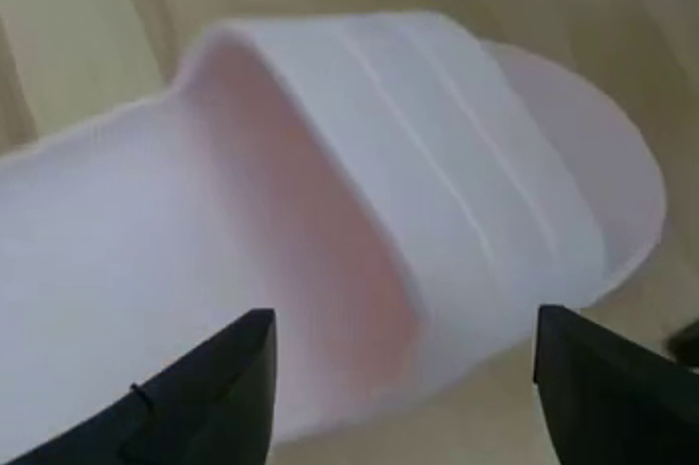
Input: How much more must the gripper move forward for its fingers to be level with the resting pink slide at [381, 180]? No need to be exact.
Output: Still 3 cm.
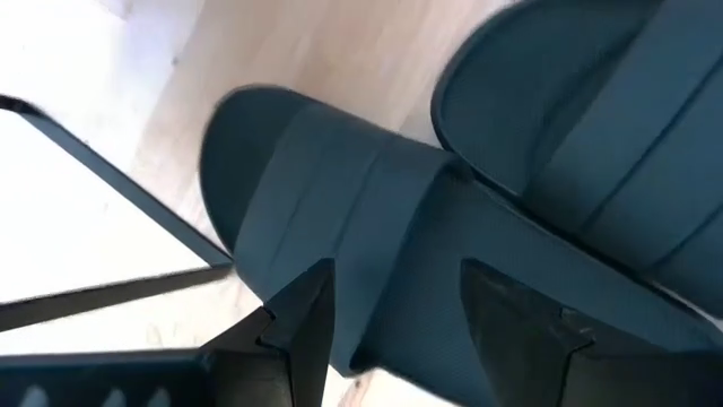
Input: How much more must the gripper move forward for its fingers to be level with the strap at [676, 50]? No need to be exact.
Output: Still 2 cm.
